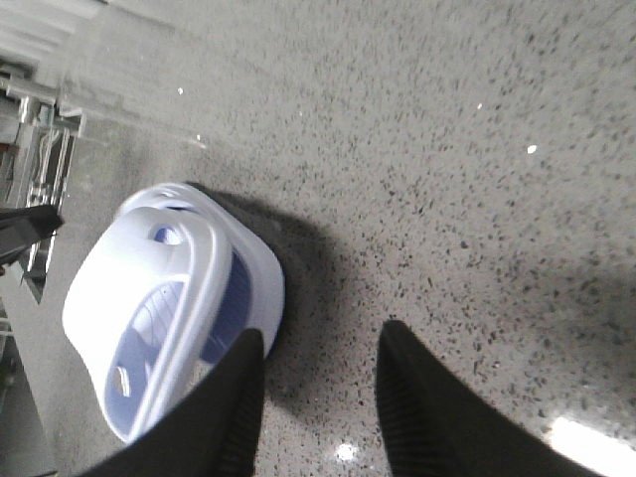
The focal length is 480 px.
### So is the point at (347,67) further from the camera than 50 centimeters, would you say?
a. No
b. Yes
a.

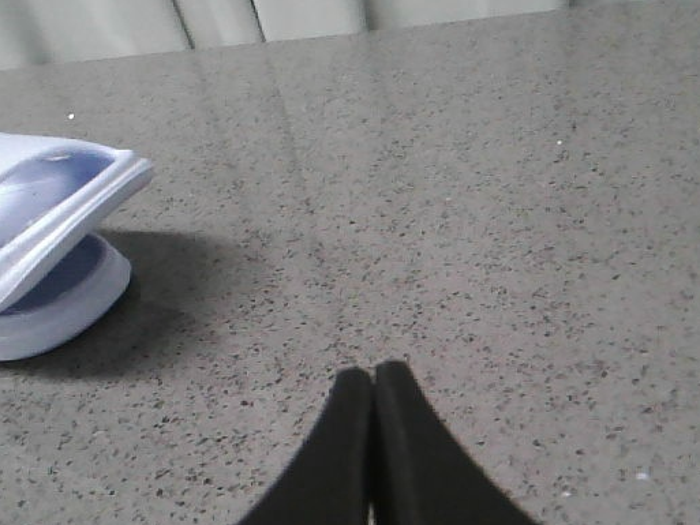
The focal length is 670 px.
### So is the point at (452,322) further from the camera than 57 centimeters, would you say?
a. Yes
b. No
b.

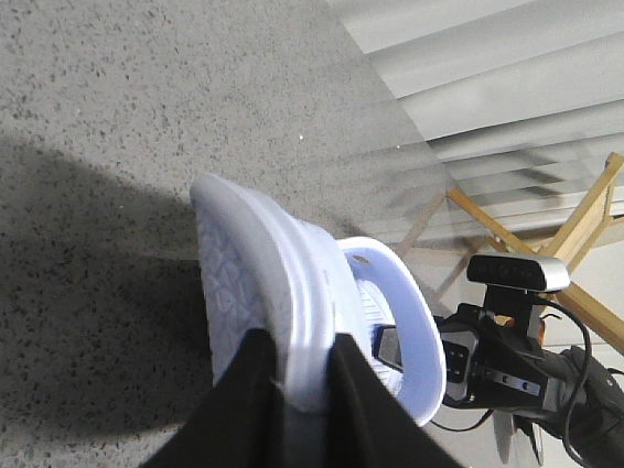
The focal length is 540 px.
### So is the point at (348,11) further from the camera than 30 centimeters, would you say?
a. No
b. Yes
b.

